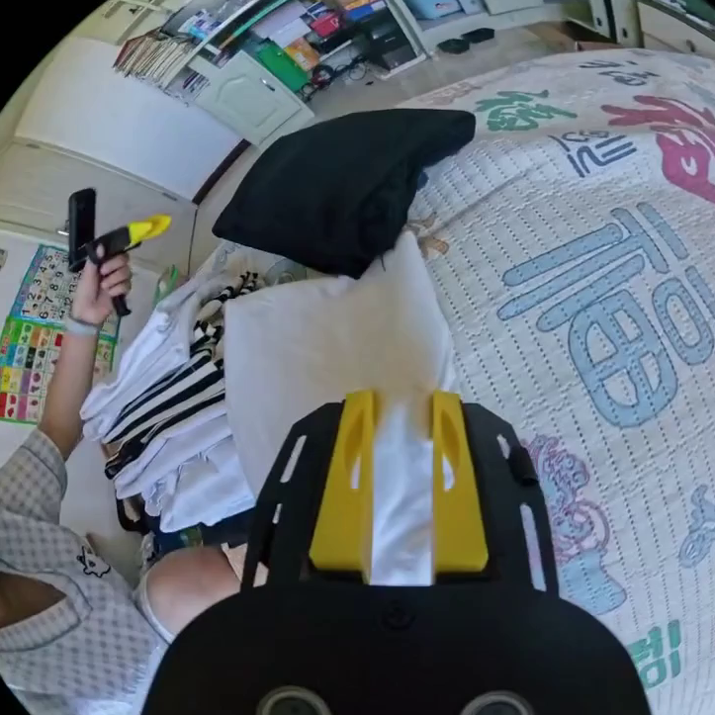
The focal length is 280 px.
depth at the point at column 578, row 431 ... 11 cm
measured depth of the point at column 168, row 418 ... 19 cm
front-most of the point at column 540, row 174, the point at column 256, row 284 ... the point at column 540, row 174
